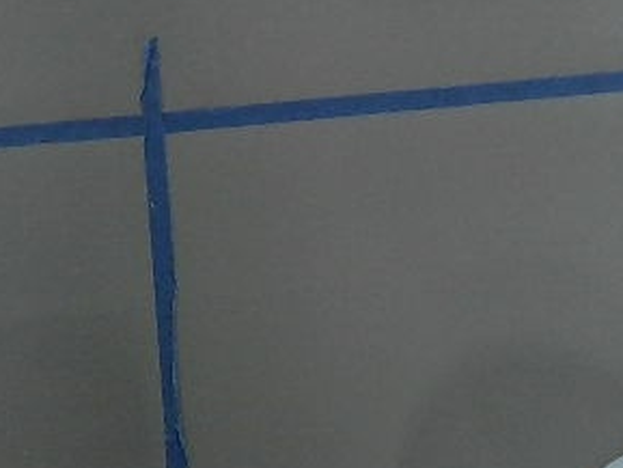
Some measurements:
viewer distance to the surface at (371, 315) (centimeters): 42.3
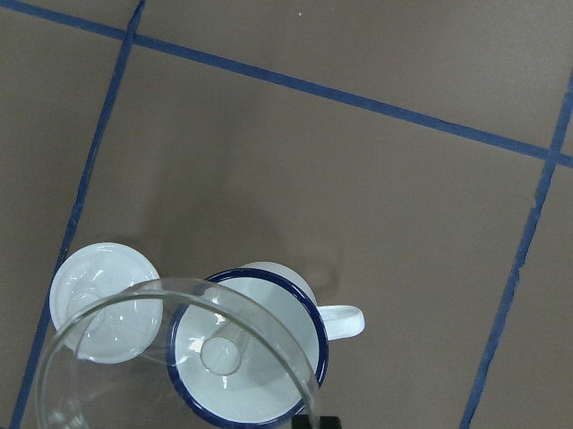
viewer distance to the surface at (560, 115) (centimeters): 36.0
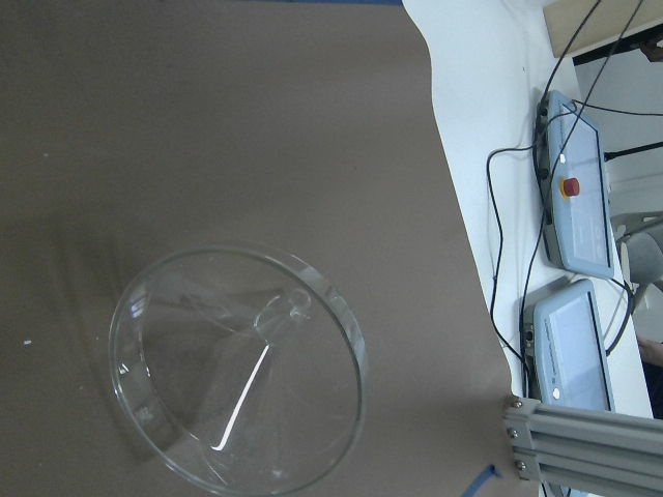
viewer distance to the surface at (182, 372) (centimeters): 23.8
